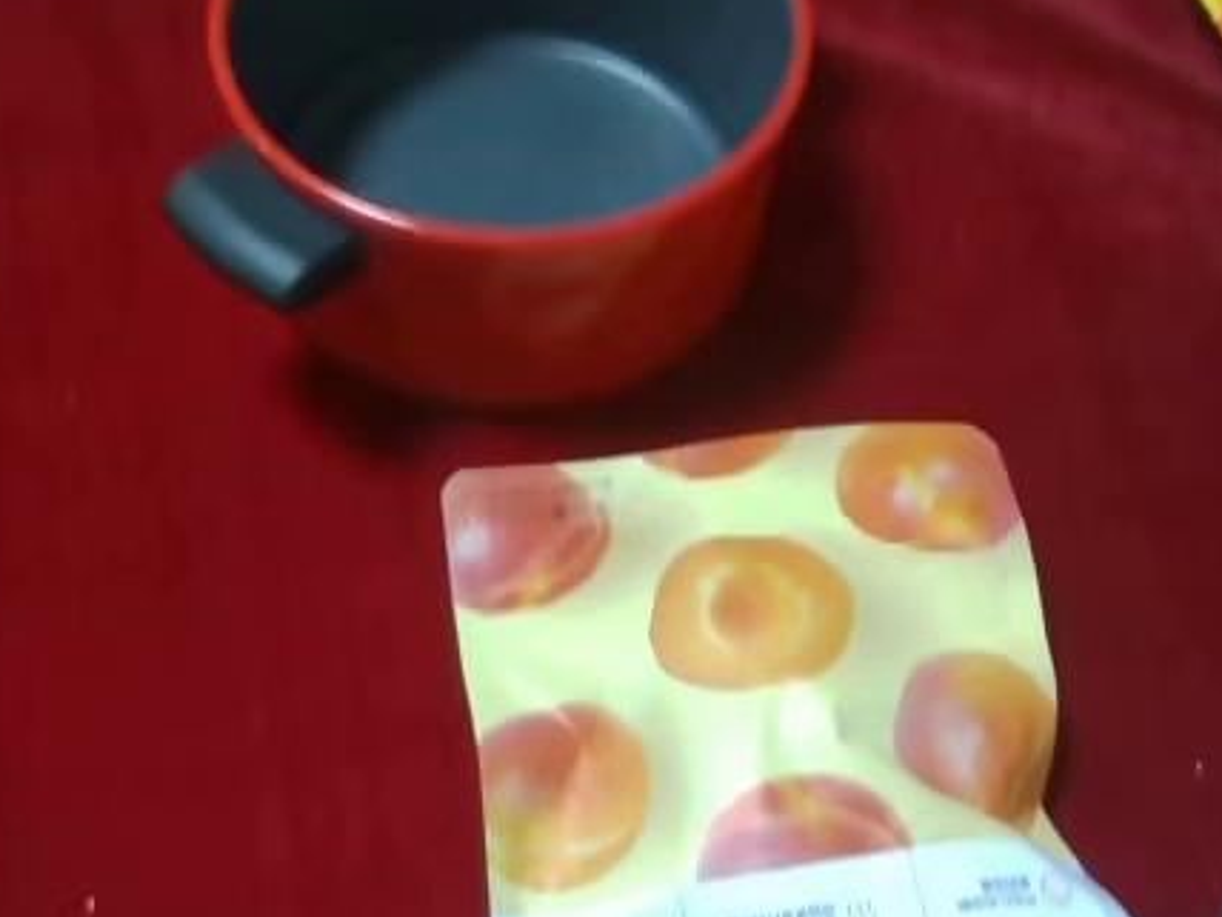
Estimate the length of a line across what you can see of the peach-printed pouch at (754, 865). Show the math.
Real size ≈ 12.3 cm
Endpoints: (489, 896), (1053, 832)
Size in pixels = √((1053 − 489)² + (896 − 832)²) = 568 px
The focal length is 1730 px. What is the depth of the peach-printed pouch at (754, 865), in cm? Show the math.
Depth = focal length × real size ÷ size in pixels = 1730 × 12.3 ÷ 568 = 37.5 cm
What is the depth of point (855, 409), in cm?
44.4
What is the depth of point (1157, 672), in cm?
40.2
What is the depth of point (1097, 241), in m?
0.467
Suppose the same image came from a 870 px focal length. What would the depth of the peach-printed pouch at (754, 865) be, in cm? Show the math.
Depth = focal length × real size ÷ size in pixels = 870 × 12.3 ÷ 568 = 18.8 cm
